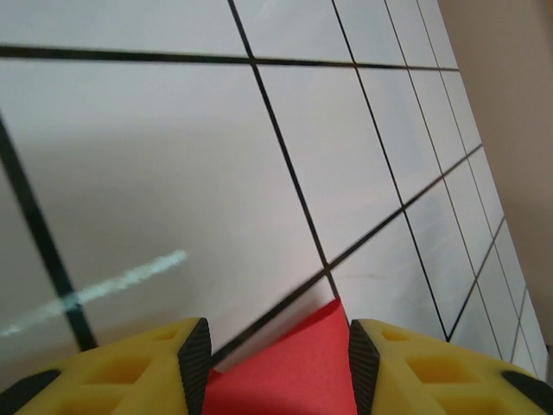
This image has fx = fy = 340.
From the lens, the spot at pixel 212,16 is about 0.139 m away.
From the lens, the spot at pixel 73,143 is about 0.091 m away.
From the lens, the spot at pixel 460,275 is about 0.283 m away.
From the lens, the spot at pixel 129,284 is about 0.094 m away.
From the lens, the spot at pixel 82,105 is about 0.095 m away.
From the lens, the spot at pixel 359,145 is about 0.205 m away.
